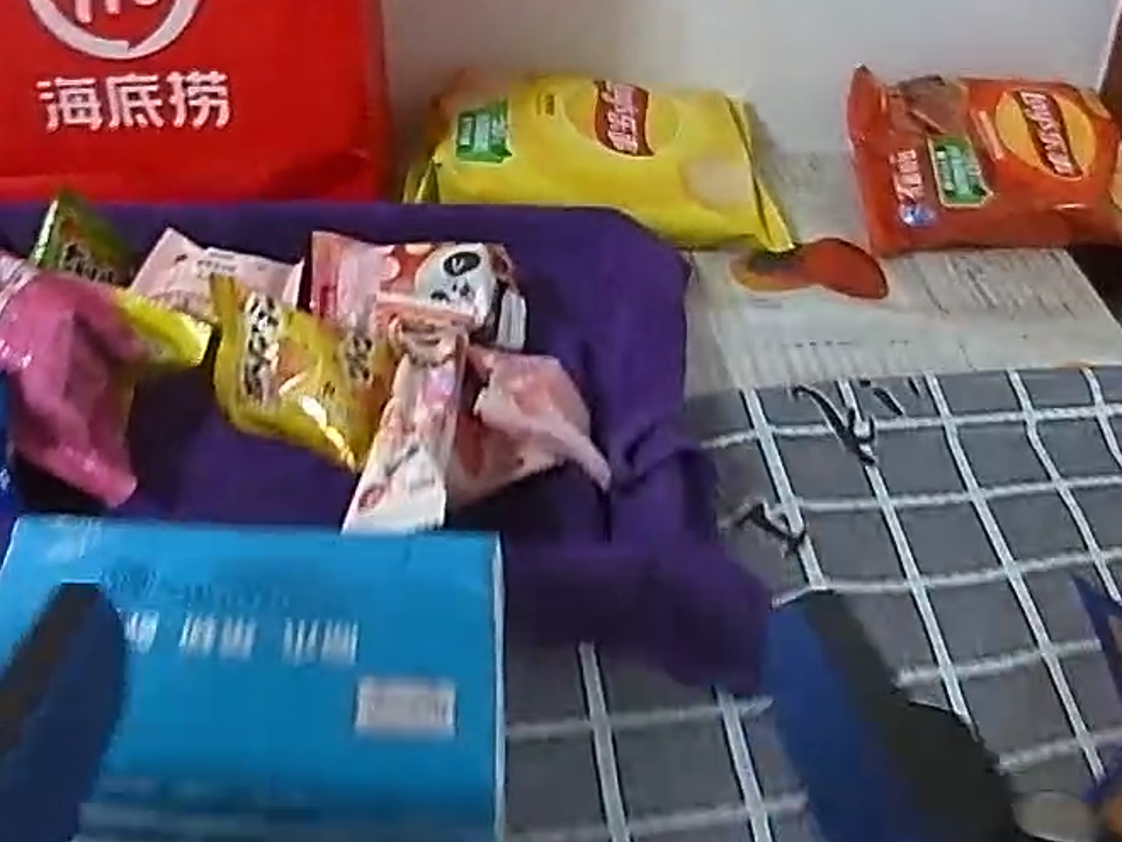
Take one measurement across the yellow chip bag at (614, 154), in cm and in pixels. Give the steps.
Real size ≈ 16.9 cm
Endpoints: (432, 123), (762, 180)
Size in pixels = √((762 − 432)² + (180 − 123)²) = 335 px
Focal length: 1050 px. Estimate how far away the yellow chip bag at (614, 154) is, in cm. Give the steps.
Depth = focal length × real size ÷ size in pixels = 1050 × 16.9 ÷ 335 = 53.0 cm
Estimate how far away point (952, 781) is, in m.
0.079
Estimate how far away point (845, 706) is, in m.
0.092
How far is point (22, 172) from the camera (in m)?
0.491
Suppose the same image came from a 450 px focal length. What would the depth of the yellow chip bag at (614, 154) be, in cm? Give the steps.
Depth = focal length × real size ÷ size in pixels = 450 × 16.9 ÷ 335 = 22.7 cm
